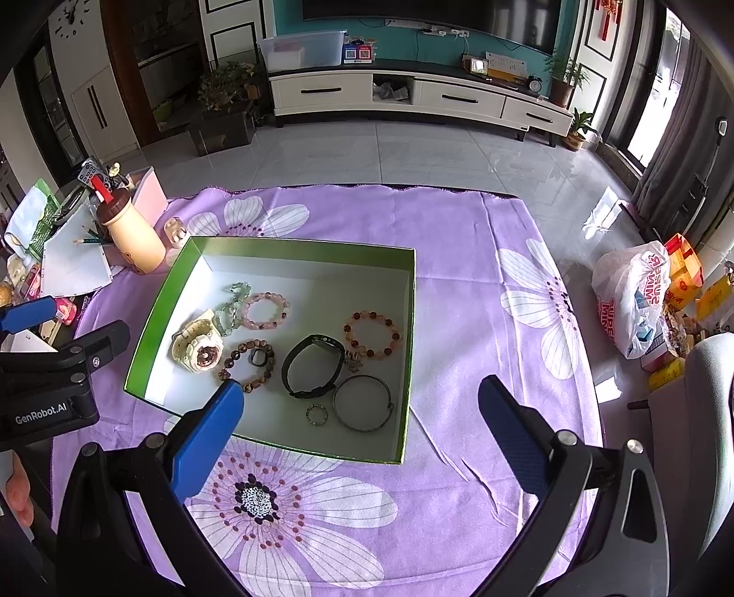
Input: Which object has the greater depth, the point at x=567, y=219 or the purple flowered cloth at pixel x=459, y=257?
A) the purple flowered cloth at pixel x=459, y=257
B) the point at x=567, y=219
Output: B)
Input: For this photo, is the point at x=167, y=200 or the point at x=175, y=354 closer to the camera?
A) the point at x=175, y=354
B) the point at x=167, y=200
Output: A)
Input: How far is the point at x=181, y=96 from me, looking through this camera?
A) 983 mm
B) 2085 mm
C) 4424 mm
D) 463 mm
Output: B)
